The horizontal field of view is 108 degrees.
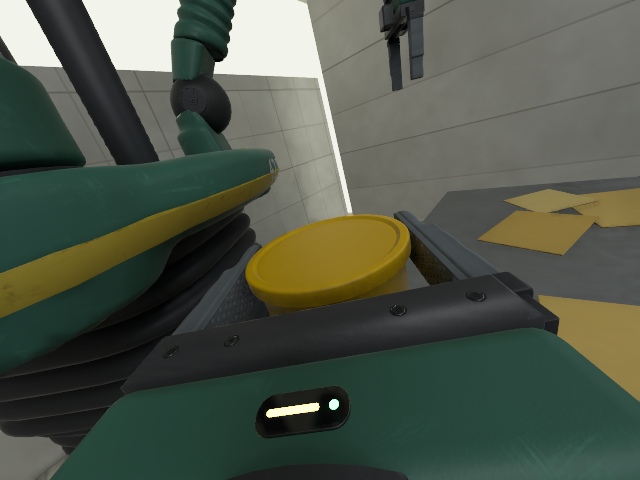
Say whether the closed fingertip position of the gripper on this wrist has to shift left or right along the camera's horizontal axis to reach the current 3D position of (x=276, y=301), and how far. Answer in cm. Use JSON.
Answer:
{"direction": "left", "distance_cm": 2.8}

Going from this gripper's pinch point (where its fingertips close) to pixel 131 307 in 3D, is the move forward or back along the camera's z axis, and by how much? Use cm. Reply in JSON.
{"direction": "forward", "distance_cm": 3.8}

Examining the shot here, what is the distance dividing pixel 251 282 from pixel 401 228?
9.2cm

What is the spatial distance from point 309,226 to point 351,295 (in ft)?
0.324

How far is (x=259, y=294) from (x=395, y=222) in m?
0.095

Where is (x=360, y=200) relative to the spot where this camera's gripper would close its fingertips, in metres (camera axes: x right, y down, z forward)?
(0.350, -0.350, 1.878)

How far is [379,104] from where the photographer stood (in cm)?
162.6

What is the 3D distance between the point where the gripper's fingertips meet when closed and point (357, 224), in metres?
0.028

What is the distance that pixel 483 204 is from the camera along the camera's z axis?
2.281 ft

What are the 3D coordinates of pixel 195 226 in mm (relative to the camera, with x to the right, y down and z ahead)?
(-110, -12, 206)

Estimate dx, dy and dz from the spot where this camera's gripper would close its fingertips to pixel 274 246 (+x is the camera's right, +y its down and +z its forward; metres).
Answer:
(-0.041, 0.003, -0.011)

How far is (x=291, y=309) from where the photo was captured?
0.388 feet

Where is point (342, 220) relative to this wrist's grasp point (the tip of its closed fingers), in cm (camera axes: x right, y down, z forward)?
(1.2, -1.8, 0.4)

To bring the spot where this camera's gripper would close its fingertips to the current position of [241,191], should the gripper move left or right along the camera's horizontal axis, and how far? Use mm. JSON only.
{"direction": "left", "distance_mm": 86}

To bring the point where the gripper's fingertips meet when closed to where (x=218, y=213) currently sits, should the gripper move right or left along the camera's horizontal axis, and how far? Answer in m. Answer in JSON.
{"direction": "left", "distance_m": 0.102}

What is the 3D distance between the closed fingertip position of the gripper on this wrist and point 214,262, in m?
0.187

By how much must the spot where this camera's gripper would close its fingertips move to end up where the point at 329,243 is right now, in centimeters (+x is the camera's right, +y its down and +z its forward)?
(0.0, 0.0, -3.3)

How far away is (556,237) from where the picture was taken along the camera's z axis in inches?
17.75

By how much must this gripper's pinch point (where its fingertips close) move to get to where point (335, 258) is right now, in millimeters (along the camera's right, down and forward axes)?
(2, 8, -55)

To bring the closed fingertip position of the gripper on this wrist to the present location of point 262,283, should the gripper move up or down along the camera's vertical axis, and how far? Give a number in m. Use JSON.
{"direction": "down", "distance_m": 0.021}
